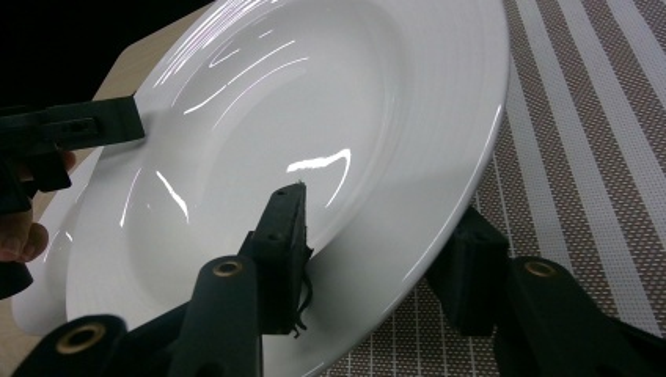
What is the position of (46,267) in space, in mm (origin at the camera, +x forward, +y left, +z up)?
(327, 276, -77)

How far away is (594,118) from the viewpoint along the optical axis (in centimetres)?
18.6

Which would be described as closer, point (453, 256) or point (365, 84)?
point (453, 256)

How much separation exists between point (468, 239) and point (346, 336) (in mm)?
33

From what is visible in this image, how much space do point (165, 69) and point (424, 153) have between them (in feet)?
0.610

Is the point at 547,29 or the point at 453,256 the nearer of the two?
the point at 453,256

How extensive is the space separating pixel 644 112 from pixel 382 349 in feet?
0.603

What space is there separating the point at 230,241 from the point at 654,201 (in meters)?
0.197

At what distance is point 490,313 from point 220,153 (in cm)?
15.6

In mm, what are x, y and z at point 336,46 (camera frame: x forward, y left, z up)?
(164, -2, 68)

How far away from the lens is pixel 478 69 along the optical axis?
0.084 metres

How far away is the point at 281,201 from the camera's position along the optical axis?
0.085 metres

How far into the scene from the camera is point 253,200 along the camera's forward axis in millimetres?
165

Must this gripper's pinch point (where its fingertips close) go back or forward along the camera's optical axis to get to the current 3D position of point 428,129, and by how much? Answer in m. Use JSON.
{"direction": "back", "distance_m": 0.026}

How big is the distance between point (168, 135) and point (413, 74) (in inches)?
6.00

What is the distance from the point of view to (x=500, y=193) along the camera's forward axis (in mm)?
191

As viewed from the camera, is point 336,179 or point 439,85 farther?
point 336,179

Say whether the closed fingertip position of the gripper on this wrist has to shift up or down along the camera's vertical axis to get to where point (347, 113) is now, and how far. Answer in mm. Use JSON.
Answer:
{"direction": "up", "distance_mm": 38}

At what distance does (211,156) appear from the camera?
0.188m

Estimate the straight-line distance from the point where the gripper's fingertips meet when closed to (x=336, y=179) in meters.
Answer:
0.021

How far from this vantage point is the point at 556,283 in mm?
64

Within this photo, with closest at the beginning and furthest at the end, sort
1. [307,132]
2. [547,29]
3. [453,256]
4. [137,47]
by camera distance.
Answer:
[453,256] → [307,132] → [547,29] → [137,47]

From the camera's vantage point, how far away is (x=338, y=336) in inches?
2.90

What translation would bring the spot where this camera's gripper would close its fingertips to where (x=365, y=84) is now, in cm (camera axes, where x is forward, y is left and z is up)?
(2.8, -0.5, 4.9)

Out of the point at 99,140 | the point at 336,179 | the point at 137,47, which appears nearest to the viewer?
the point at 336,179

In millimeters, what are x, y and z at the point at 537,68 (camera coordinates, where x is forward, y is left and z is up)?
(217, -132, 77)

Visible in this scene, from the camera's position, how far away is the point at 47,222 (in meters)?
0.465
